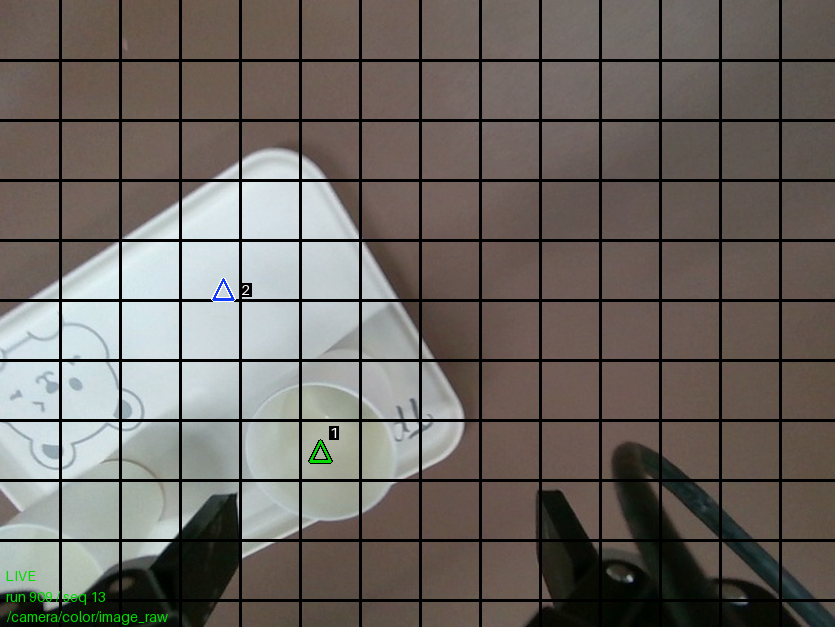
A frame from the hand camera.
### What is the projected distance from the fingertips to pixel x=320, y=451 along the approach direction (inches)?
Roughly 6.1 inches ahead of the tips.

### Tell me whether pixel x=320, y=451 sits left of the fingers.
yep

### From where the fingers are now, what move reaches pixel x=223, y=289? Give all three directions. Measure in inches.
Travel 4.3 inches left, 2.3 inches up and 6.3 inches forward.

